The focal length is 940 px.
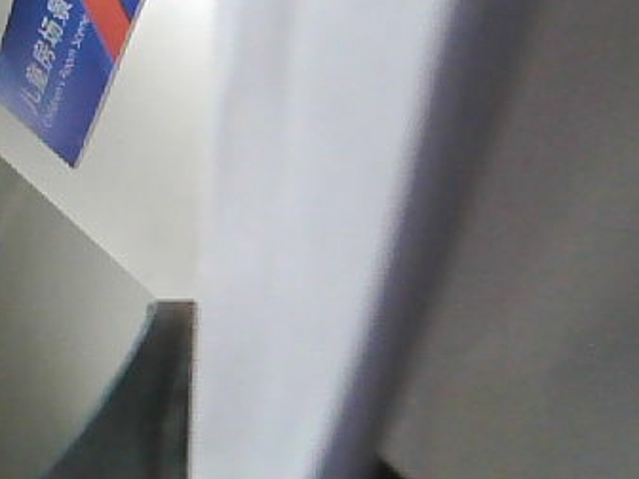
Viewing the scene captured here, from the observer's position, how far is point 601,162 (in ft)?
1.028

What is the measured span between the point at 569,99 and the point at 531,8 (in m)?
0.033

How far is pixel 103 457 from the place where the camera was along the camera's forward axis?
0.082 m

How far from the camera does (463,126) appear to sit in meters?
0.289

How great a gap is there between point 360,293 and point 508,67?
17.7 cm

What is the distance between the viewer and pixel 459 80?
188 millimetres

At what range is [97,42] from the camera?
1879 millimetres

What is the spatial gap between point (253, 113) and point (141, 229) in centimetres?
192.3

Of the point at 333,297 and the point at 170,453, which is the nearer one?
the point at 170,453

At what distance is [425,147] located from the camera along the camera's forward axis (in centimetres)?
14.8

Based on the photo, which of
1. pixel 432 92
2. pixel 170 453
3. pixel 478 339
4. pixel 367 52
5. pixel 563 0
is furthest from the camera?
pixel 478 339

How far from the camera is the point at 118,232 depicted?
2092 millimetres

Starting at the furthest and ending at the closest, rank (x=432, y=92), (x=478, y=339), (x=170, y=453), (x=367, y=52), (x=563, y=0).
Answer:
(x=478, y=339), (x=563, y=0), (x=432, y=92), (x=367, y=52), (x=170, y=453)

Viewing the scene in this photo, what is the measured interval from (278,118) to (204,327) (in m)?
0.041

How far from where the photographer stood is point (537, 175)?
12.69 inches

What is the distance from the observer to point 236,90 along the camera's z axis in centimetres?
16.9

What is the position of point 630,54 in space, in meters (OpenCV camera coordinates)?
(0.095, -0.058, 0.301)

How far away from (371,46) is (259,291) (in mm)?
45

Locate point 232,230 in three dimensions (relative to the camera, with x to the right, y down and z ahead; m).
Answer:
(-0.010, -0.001, 0.107)

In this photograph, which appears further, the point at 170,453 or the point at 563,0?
the point at 563,0

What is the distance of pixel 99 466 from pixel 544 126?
248 mm

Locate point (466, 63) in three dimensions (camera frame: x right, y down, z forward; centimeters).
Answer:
(2.9, -3.5, 18.7)

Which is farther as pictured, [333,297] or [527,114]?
[527,114]
